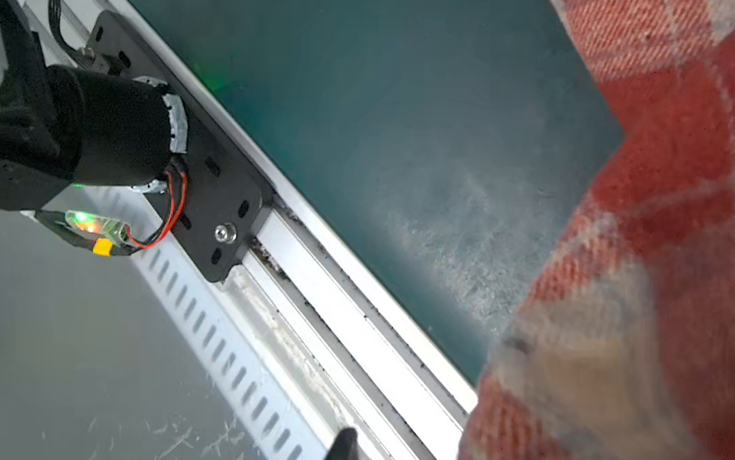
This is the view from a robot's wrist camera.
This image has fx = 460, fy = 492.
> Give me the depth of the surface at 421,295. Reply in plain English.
The range from the camera to the surface at 421,295 is 23.4 cm.
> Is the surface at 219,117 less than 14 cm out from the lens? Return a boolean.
false
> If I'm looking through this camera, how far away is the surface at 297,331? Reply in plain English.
The distance from the camera to the surface at 297,331 is 27.8 cm.
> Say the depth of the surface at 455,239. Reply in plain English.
Measured from the camera, the surface at 455,239 is 22.1 cm away.
